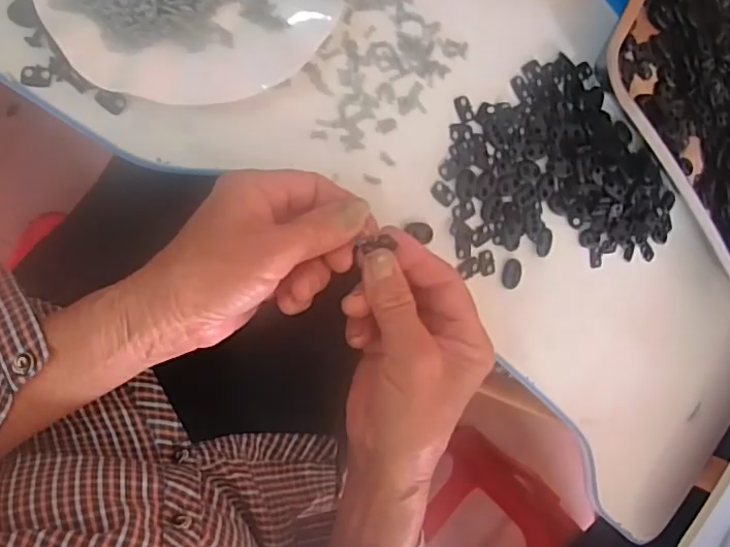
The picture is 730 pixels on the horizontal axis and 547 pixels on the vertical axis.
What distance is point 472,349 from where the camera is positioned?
0.342 metres

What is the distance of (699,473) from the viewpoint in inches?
26.35

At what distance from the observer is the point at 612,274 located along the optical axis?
0.528m

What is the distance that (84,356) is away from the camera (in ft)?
0.981

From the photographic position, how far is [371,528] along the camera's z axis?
0.349 meters

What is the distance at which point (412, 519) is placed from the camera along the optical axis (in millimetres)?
351

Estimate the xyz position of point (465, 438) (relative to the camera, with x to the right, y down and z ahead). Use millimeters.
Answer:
(212, 321, 1242)

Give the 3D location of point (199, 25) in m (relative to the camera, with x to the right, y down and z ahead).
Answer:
(-0.091, -0.152, 0.355)

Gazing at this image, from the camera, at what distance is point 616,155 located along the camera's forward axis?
49.4 cm

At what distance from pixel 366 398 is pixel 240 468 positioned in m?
0.129

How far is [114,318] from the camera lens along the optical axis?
29.8cm

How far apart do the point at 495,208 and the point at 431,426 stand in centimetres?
19.8

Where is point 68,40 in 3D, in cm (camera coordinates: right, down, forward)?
(-15.9, -13.8, 31.6)

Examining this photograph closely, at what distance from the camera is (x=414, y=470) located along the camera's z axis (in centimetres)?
33.2
